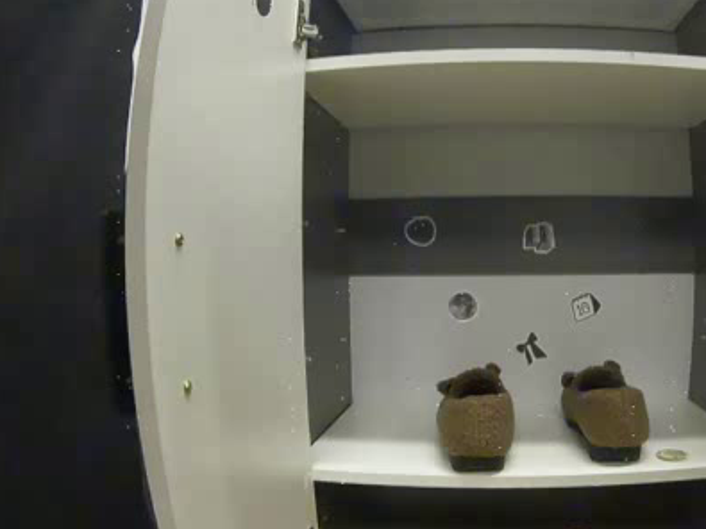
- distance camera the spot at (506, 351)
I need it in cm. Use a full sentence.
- In camera coordinates, the spot at (506, 351) has a depth of 80.4 cm.
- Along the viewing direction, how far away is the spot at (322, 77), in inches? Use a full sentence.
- The camera sees the spot at (322, 77) at a depth of 23.4 in.
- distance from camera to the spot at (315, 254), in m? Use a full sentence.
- The spot at (315, 254) lies at roughly 0.704 m from the camera.
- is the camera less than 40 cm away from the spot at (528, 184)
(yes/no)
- No.
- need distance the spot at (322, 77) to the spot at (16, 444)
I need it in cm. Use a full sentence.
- The straight-line distance between the spot at (322, 77) and the spot at (16, 444) is 94.4 cm.
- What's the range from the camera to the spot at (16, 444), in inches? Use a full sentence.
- The estimated depth of the spot at (16, 444) from the camera is 36.7 in.
